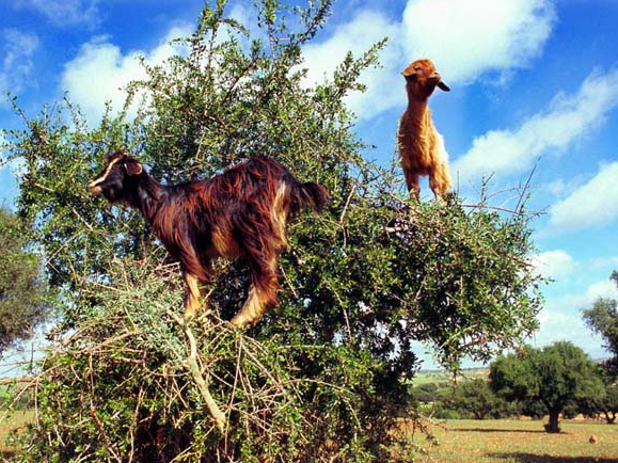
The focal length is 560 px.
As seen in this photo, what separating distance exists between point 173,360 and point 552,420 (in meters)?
38.0

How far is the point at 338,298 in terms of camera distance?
5.09 meters

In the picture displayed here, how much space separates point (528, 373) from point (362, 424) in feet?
108

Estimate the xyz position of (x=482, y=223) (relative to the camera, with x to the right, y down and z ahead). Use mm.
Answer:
(1730, -80, 5613)

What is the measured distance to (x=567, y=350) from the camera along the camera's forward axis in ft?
121

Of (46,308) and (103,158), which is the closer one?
(103,158)

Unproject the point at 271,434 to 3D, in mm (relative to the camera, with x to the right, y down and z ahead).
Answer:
(-241, 1314, 3639)

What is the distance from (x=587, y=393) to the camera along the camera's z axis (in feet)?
117

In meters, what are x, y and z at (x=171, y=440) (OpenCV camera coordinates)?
(-1.12, 1.70, 4.57)

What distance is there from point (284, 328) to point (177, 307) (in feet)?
4.24

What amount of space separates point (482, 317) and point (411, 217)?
1.17 m

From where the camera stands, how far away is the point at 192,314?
3782 mm

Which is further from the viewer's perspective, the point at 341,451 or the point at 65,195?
the point at 65,195

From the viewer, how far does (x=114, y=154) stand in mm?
3944

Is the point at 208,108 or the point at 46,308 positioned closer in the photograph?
the point at 208,108

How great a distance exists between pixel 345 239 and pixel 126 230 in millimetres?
2347

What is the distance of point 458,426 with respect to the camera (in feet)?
123

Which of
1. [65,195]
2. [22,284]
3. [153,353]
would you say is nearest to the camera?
[153,353]

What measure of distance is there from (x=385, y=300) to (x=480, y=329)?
3.25 ft

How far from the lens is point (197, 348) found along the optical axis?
3780 mm

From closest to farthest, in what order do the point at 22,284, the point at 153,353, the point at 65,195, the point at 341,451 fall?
the point at 153,353
the point at 341,451
the point at 65,195
the point at 22,284

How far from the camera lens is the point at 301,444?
16.1ft

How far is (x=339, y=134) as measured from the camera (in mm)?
6026
